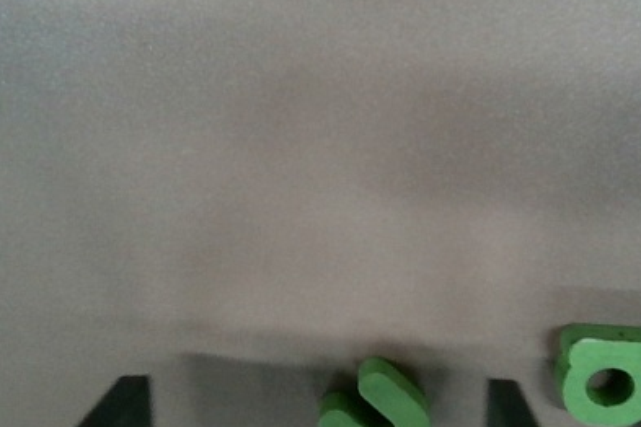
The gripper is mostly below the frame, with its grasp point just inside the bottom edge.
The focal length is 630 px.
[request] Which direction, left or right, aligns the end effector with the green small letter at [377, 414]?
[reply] Right.
